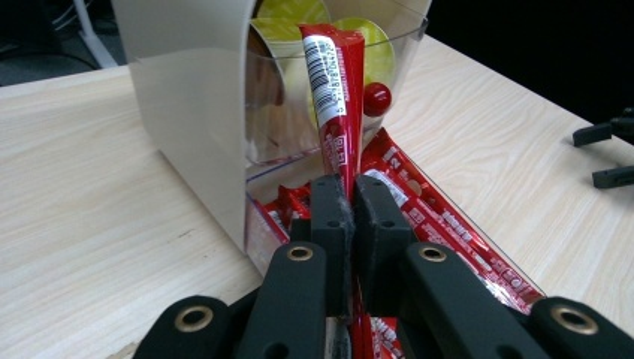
far object the red snack stick seen at [337, 96] vs the surface at [51, 109]: the surface at [51, 109]
lens-to-surface at [295, 123] distance: 6.8 inches
3D dist the surface at [283, 45] to the red snack stick seen at [337, 96]: 4.3 inches
the surface at [269, 74] or the surface at [94, 103] in front: the surface at [269, 74]
the surface at [413, 292] camera distance: 2.6 inches
the surface at [456, 213] camera range: 8.5 inches
